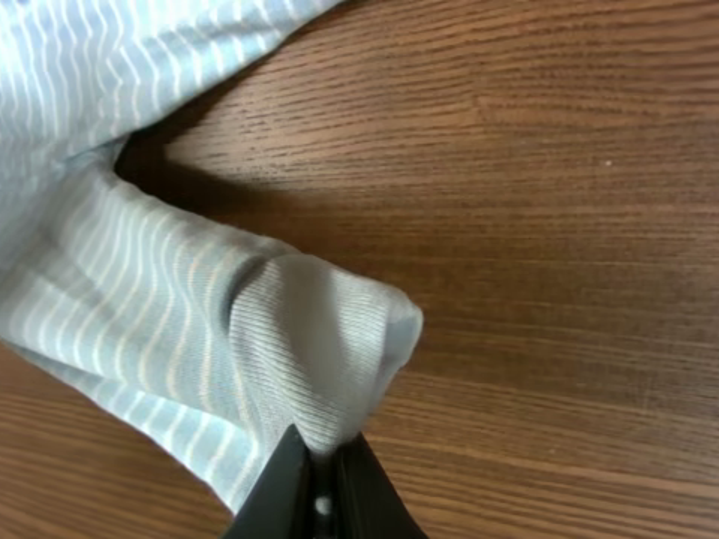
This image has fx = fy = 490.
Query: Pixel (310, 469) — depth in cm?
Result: 7.7 centimetres
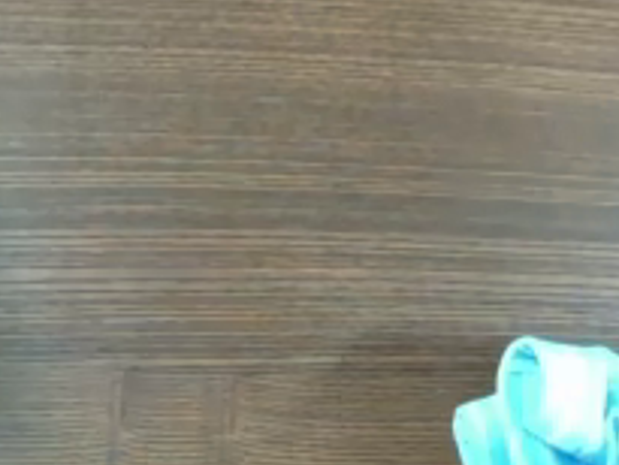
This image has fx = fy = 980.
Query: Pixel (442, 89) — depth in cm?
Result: 36.3 centimetres
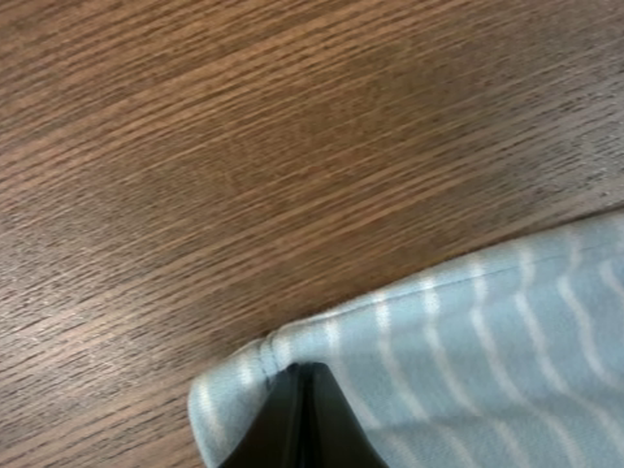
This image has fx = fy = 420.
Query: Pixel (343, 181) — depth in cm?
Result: 10.4 centimetres
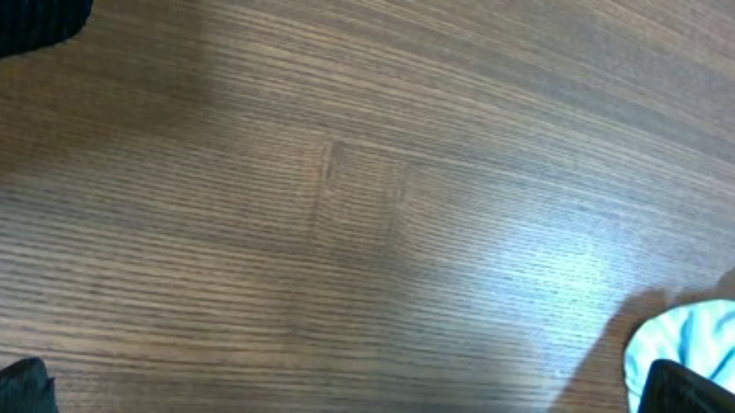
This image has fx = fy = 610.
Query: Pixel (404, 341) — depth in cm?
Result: 26.6 centimetres
